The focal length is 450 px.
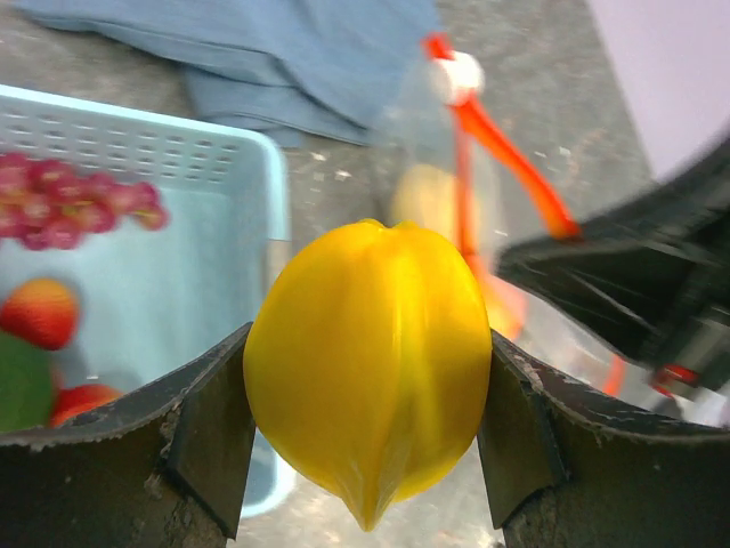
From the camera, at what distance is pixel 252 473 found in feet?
0.81

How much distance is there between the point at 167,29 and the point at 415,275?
0.28m

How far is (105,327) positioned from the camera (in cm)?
27.3

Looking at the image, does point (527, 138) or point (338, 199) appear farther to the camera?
point (527, 138)

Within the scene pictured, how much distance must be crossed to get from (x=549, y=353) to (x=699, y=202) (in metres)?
0.34

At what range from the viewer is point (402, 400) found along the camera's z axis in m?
0.09

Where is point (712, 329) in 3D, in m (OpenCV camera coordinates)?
(0.117, 0.019, 0.151)

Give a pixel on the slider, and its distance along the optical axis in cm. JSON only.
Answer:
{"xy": [455, 78], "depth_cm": 15.3}

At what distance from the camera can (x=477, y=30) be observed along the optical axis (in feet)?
1.66

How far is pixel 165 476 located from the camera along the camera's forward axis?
74 mm

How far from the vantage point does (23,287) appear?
235 millimetres

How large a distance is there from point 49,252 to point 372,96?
27.0 cm

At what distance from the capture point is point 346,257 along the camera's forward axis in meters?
0.10

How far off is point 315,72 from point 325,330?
0.31 meters

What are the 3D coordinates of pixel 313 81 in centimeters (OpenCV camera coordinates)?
(-4.6, -15.0, 34.7)

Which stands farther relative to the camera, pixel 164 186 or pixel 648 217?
pixel 164 186

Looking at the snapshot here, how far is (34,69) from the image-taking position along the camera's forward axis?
28.2cm

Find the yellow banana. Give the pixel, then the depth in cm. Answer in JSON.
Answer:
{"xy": [367, 377], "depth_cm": 9.4}

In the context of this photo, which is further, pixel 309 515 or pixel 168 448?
pixel 309 515
